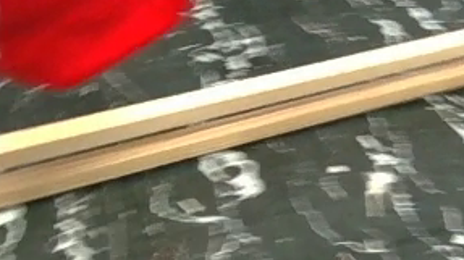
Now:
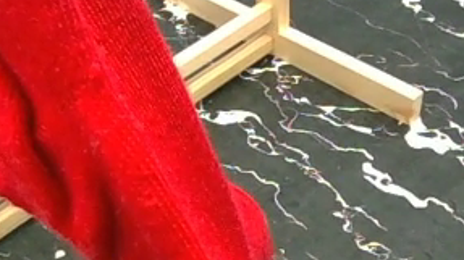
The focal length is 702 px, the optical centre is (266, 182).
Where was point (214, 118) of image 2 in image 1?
out of view
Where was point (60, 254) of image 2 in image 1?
[333, 169]
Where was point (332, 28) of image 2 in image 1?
out of view
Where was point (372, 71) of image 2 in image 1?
out of view
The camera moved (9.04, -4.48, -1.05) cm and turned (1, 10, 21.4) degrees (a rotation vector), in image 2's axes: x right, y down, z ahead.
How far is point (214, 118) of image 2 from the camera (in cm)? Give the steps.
Same point in image 1: out of view, so can't triangulate
Depth by eye ≈ 51.0 cm
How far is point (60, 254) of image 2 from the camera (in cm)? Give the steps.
Same point in image 1: (333, 169)
Lens distortion: small
Without the rotation = (333, 169) rotated by (-1, -10, -21.4) degrees = (206, 180)
Disparity in x = 206 - 60 = 146 px
Pixels from centre = 206 - 266 = -60 px
Depth = (focal length * move right - pixels from centre * move ahead) / disparity = (702 * 9.04 - (-60) * (-1.05)) / 146 = (6346.08 - 63) / 146 = 6283.08 / 146 = 43.0 cm
